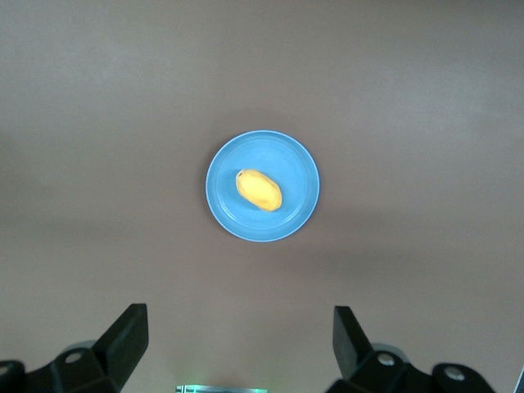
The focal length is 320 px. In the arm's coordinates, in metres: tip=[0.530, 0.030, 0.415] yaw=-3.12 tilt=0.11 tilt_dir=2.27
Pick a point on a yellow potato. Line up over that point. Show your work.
Yellow potato: pixel (255, 186)
Where the gripper would land: (240, 190)
Offset right in the image ≈ 0.025 m
Offset up in the image ≈ 0.006 m
Image right, in the arm's axes = (cos(yaw), sin(yaw)) = (cos(-3.12), sin(-3.12)) = (-1.000, -0.022)
Image up, in the arm's axes = (-sin(yaw), cos(yaw)) = (0.022, -1.000)
Move = offset right × image right + offset up × image up = 0.025 × (-1.000, -0.022) + 0.006 × (0.022, -1.000) = (-0.025, -0.007) m
Goal = tip + move = (0.530, 0.030) + (-0.025, -0.007) = (0.505, 0.023) m
Distance to move = √((-0.025)² + (-0.007)²) = 0.026 m
Already lined up (within 0.02 m)? 0.026 ≥ 0.02, so no
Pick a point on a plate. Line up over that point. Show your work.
Plate: pixel (270, 151)
Where the gripper would land: (240, 190)
Offset right in the image ≈ 0.054 m
Offset up in the image ≈ 0.059 m
Image right, in the arm's axes = (cos(yaw), sin(yaw)) = (cos(-3.12), sin(-3.12)) = (-1.000, -0.022)
Image up, in the arm's axes = (-sin(yaw), cos(yaw)) = (0.022, -1.000)
Move = offset right × image right + offset up × image up = 0.054 × (-1.000, -0.022) + 0.059 × (0.022, -1.000) = (-0.053, -0.060) m
Goal = tip + move = (0.530, 0.030) + (-0.053, -0.060) = (0.477, -0.030) m
Distance to move = √((-0.053)² + (-0.060)²) = 0.080 m
Already lined up (within 0.02 m)? 0.080 ≥ 0.02, so no
